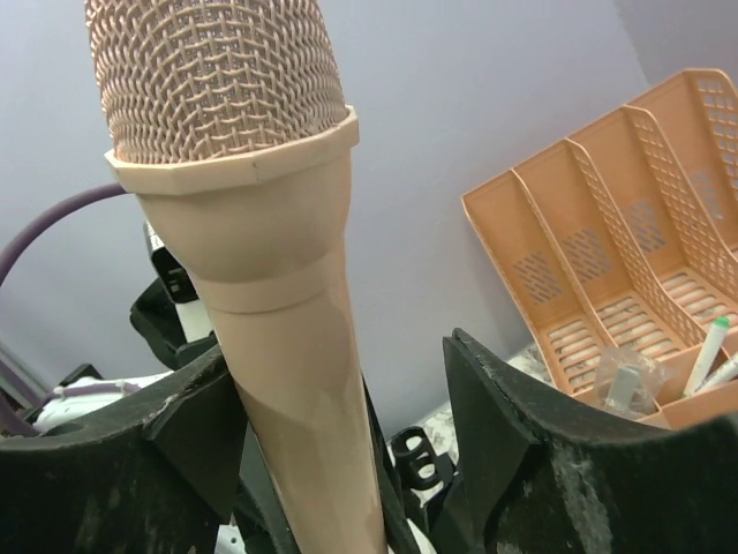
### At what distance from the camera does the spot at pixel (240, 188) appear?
8.0 cm

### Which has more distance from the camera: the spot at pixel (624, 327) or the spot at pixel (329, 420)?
the spot at pixel (624, 327)

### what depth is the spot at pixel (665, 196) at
62.2 cm

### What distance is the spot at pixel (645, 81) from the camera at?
71.0 cm

